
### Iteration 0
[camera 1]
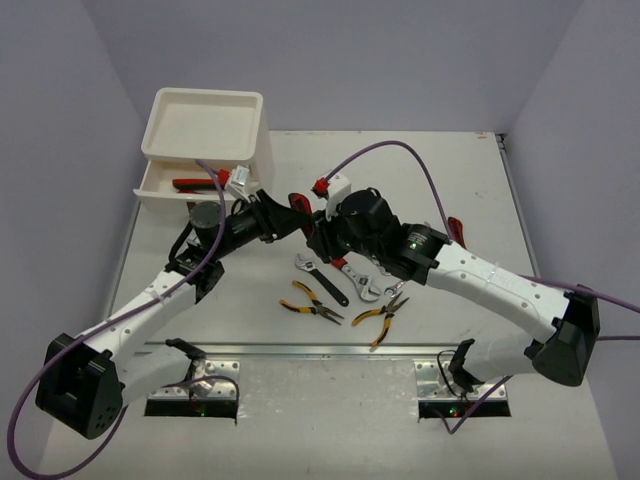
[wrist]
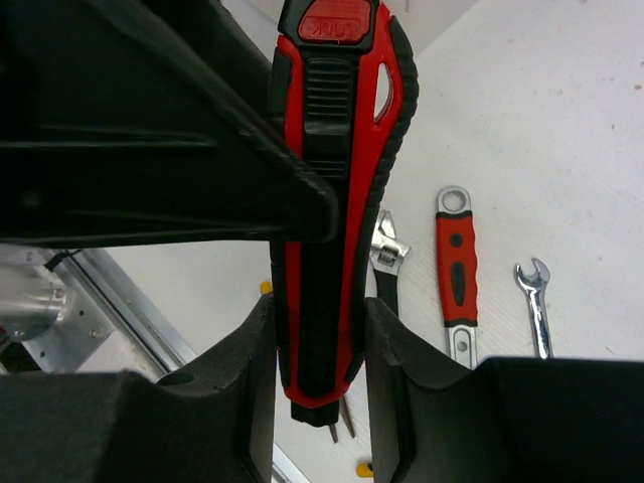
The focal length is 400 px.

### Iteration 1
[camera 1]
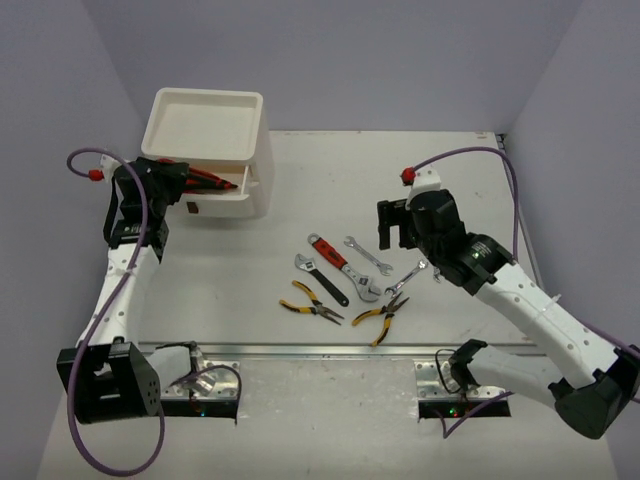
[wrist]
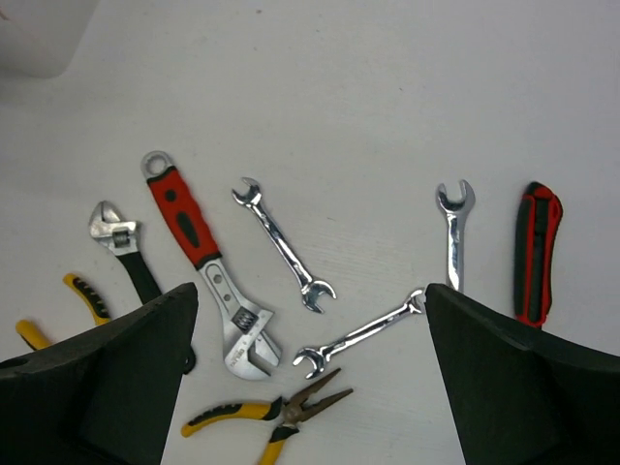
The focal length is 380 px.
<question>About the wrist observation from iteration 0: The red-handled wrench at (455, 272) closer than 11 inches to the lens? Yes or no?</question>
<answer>No.</answer>
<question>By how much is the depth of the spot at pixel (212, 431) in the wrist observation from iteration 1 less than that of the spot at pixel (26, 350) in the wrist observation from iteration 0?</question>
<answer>2.4 inches.</answer>
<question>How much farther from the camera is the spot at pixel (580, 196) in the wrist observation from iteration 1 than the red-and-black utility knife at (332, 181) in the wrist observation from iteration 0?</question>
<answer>11.2 inches.</answer>
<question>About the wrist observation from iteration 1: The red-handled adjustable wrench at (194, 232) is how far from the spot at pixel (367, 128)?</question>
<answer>8.2 inches.</answer>
